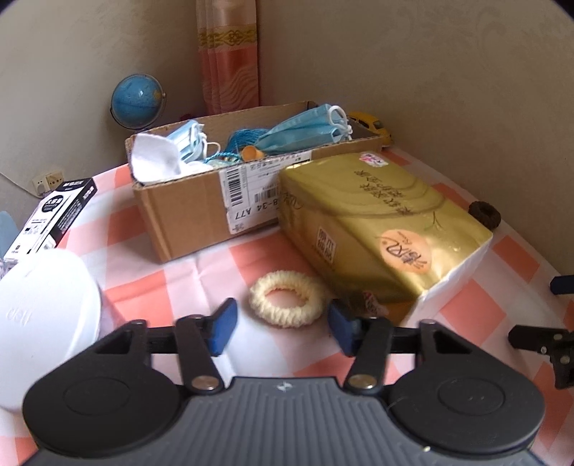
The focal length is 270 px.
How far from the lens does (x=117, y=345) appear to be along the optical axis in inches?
3.00

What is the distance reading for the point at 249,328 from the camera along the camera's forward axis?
0.16 metres

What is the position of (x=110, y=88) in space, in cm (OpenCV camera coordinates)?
(-70.8, -61.7, 78.5)

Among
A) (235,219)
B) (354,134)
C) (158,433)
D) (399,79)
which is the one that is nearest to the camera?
(158,433)

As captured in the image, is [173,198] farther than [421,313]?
Yes

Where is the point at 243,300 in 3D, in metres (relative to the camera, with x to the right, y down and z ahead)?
(-0.028, 0.041, 0.176)

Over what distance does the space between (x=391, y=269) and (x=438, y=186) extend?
23.9cm

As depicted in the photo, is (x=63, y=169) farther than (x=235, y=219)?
Yes

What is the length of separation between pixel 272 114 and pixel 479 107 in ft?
0.87

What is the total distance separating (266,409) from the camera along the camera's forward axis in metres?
0.05

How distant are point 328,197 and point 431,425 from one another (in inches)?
5.34

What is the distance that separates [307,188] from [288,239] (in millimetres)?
61

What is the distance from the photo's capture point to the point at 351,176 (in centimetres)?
17.6

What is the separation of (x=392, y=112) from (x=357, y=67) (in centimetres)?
11.3

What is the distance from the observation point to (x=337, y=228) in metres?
0.15

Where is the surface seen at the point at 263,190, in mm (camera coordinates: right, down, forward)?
(-16, -38, 199)

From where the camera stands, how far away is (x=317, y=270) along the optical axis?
186 mm

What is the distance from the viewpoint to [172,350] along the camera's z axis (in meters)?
0.09

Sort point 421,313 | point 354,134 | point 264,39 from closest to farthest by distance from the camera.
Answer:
point 421,313
point 354,134
point 264,39

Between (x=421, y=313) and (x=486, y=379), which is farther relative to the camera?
(x=421, y=313)

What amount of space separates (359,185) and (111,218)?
249mm

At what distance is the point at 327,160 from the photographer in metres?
0.19

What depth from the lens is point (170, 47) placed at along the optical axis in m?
0.81
